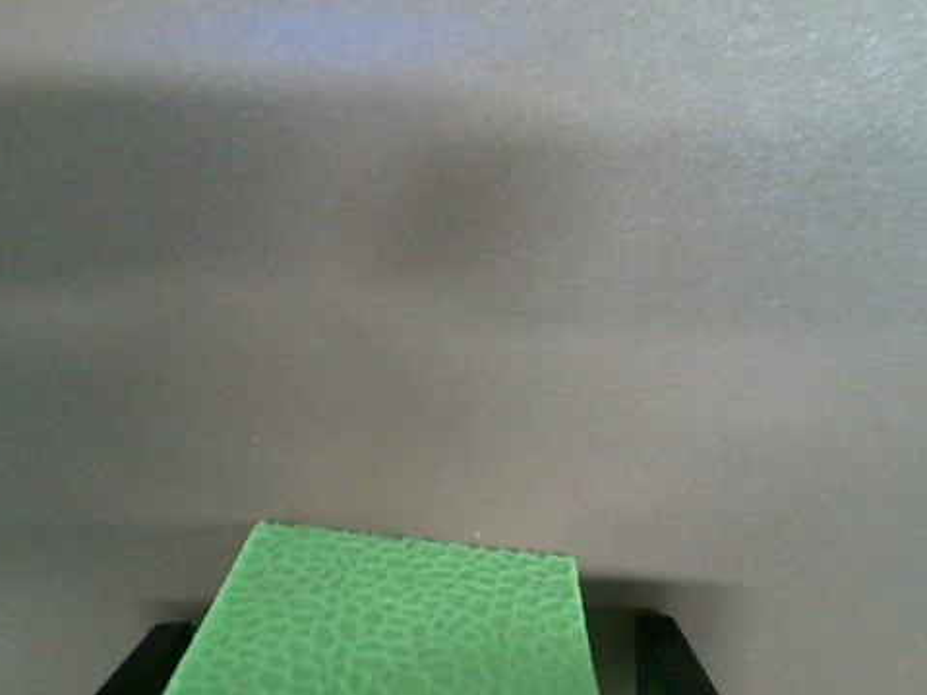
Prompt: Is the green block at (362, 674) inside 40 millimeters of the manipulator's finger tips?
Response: nope

